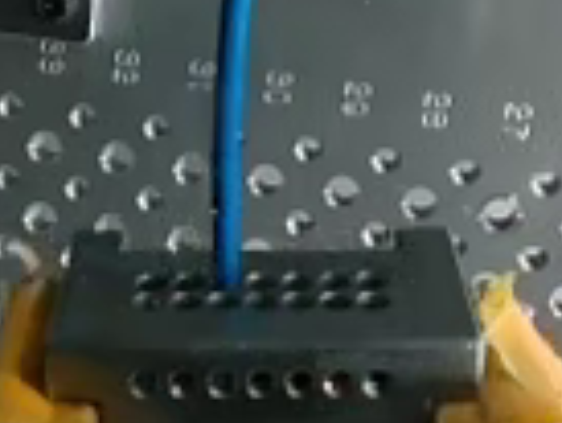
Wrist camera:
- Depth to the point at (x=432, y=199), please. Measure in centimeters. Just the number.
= 31.7
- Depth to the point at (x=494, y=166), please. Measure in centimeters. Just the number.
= 31.1
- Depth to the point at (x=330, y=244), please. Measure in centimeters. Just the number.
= 32.2
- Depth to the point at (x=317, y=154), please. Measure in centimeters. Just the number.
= 31.7
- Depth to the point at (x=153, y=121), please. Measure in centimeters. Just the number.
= 32.2
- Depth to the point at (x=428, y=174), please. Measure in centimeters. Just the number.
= 31.4
